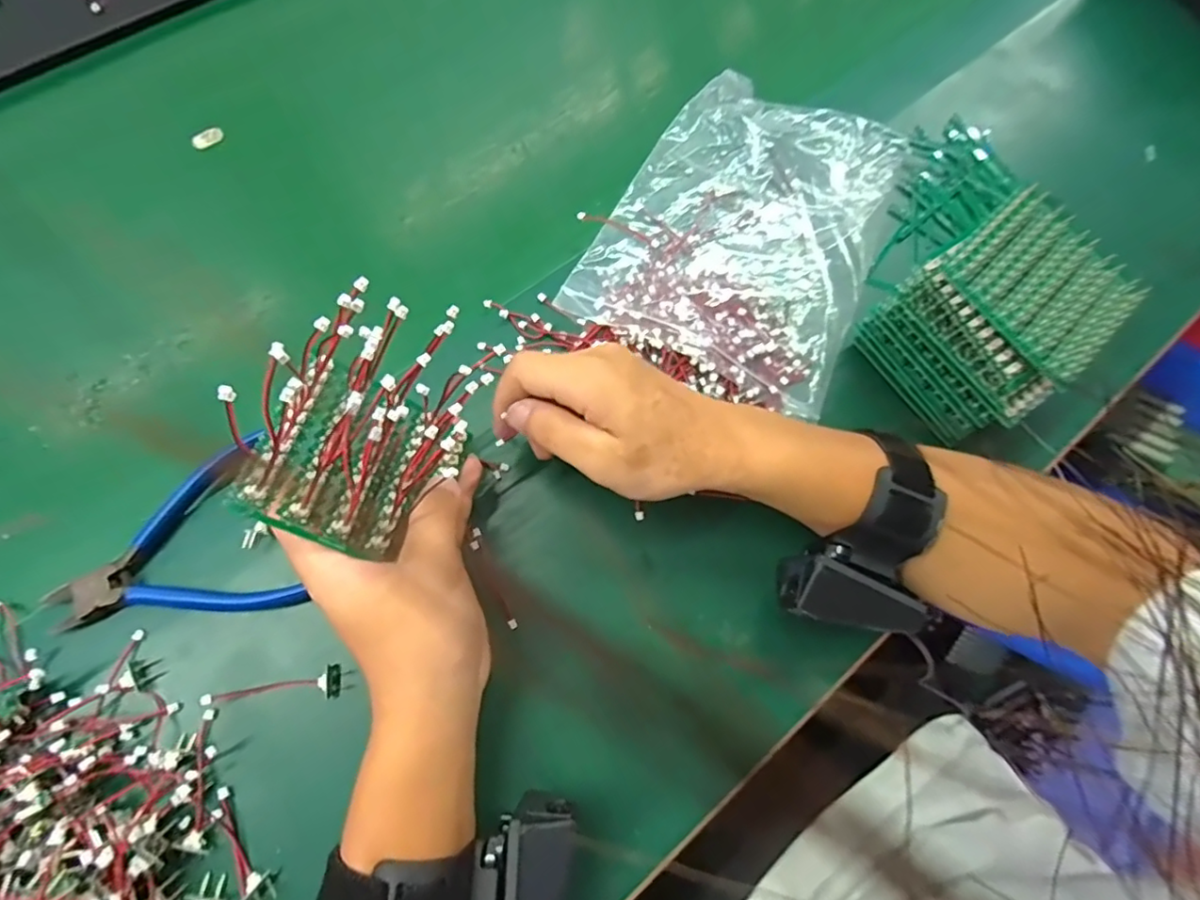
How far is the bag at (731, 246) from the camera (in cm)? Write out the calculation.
Edge pixels: (864, 117), (749, 402)
True size ≈ 20.7 cm
Size in the image = √((864 - 749)² + (402 - 117)²) = 307 px
Focal length ≈ 580 px
Distance from the camera = focal length · true size / size in the image = 580 · 20.7 / 307 = 39.1 cm
